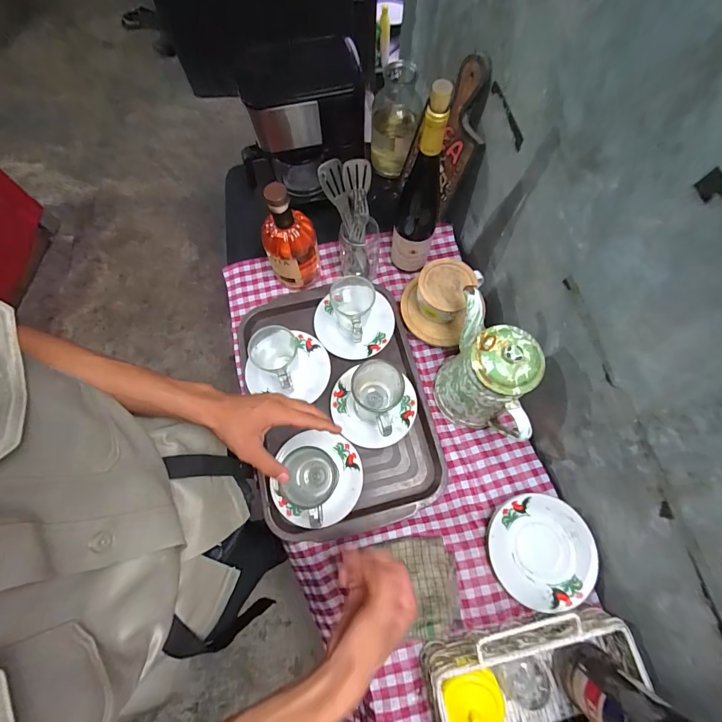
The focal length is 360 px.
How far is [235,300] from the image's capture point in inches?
27.49

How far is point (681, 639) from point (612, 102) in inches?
22.83

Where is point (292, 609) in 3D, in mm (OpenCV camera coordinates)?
(-215, 783, 1171)

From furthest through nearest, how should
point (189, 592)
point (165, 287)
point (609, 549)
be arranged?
point (165, 287), point (609, 549), point (189, 592)

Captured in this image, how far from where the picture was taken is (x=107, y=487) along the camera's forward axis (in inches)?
11.65

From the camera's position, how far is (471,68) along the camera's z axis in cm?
54.2

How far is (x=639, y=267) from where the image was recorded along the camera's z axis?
0.353 metres

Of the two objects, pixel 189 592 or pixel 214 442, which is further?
pixel 214 442

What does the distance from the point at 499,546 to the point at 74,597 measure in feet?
1.619

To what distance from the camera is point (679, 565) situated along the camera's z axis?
1.260 ft

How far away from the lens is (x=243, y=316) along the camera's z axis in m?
0.686

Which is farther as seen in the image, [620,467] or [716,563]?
[620,467]

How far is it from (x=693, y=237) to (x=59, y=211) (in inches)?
77.20

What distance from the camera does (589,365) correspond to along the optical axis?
453mm

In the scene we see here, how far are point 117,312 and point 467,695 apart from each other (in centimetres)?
156.8

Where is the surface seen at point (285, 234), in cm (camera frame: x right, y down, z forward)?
(-12.3, -21.1, 58.2)

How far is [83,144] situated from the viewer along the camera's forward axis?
4.984ft

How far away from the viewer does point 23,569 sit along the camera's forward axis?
0.227 metres

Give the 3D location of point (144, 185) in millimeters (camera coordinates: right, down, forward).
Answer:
(-882, -722, 1446)

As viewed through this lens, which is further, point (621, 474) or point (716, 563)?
point (621, 474)

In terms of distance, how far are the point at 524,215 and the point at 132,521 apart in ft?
1.972

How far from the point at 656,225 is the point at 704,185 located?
50mm

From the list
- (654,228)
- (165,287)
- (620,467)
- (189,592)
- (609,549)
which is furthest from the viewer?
(165,287)
